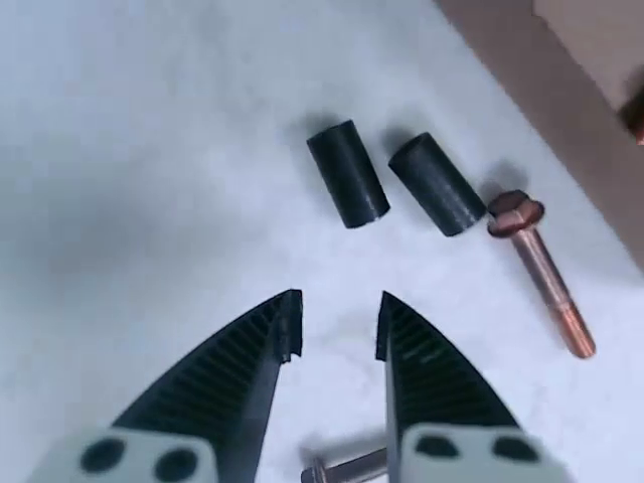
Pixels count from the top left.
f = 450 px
By my estimate, the copper bolt near (540, 272) is 16.3 cm from the camera.
Of the white table near (151, 121) and pixel (593, 427), the one with the larger depth is pixel (593, 427).
The grey bolt near (347, 466) has a depth from the camera of 18.9 cm.
